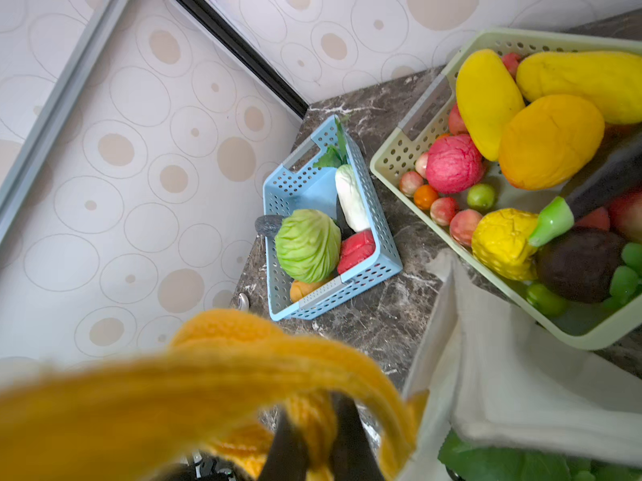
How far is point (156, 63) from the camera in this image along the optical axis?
54.7cm

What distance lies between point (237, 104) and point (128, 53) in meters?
0.23

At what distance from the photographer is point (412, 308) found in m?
0.36

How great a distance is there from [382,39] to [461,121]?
25.6cm

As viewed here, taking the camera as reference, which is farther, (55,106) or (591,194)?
(55,106)

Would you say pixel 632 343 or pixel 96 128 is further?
pixel 96 128

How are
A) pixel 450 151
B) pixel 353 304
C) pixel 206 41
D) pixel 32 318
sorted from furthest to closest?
pixel 206 41 → pixel 32 318 → pixel 353 304 → pixel 450 151

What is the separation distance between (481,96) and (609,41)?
9.8 cm

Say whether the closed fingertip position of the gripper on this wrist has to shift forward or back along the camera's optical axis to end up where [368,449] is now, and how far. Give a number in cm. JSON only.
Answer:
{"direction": "back", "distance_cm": 3.0}

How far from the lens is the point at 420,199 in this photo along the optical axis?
0.37 meters

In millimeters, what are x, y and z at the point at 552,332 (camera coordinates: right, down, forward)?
(173, 64, 201)

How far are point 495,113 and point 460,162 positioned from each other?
5.7 centimetres

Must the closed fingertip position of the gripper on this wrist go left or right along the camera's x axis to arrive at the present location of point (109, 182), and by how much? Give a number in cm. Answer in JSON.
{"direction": "left", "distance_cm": 41.6}

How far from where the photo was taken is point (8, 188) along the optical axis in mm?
431

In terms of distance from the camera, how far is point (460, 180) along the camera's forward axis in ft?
1.07

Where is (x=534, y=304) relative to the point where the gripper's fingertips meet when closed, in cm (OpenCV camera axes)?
(20.1, 0.6, 15.8)

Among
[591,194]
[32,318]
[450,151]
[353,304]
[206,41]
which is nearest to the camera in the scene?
[591,194]

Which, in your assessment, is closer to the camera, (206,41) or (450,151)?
(450,151)

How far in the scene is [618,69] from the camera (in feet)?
0.71

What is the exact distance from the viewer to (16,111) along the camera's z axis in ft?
1.43

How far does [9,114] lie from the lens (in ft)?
1.42

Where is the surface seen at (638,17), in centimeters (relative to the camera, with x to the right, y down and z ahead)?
(35.4, -23.4, 29.7)

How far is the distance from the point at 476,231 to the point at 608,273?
0.346 feet

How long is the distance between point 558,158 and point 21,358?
829mm

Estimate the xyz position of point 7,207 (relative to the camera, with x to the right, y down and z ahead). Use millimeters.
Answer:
(-508, -50, 436)

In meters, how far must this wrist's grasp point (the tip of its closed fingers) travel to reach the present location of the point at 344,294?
0.32

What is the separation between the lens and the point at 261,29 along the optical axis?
1.913 ft
